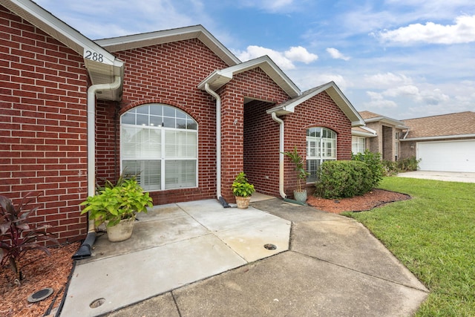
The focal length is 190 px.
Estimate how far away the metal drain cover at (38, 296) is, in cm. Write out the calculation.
Opposite edges: (27, 300), (53, 290)
Actual span: about 28.4 cm
Span in pixels = sqrt((53 - 27)^2 + (300 - 290)^2) = 28 px
Distance from the camera = focal length * actual span / span in pixels = 190 * 28.4 / 28 = 192.7 cm
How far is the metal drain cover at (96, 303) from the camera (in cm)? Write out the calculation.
Opposite edges: (89, 306), (105, 299)
Actual span: about 16.5 cm
Span in pixels = sqrt((105 - 89)^2 + (306 - 299)^2) = 17 px
Distance from the camera = focal length * actual span / span in pixels = 190 * 16.5 / 17 = 184.4 cm
